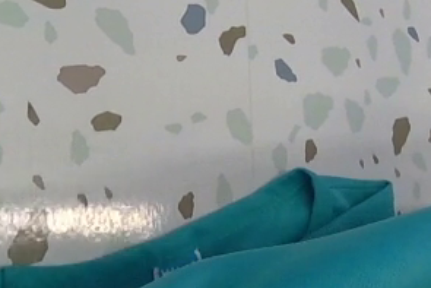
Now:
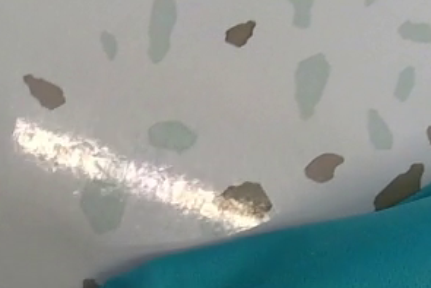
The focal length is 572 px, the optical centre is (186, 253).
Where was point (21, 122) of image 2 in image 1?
out of view
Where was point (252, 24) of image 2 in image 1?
out of view
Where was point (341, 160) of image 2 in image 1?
out of view
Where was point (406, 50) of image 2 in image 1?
out of view
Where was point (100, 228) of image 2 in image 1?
out of view
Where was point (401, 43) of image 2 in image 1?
out of view
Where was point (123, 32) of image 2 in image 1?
out of view
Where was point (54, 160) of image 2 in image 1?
out of view
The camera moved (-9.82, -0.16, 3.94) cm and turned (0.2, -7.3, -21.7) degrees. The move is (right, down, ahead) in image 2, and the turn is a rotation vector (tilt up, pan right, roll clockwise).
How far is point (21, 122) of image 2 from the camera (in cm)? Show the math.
Match in image 1: out of view, so can't triangulate
Estimated depth ≈ 14.3 cm
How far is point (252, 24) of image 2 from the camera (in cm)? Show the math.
Match in image 1: out of view, so can't triangulate
Estimated depth ≈ 16.2 cm
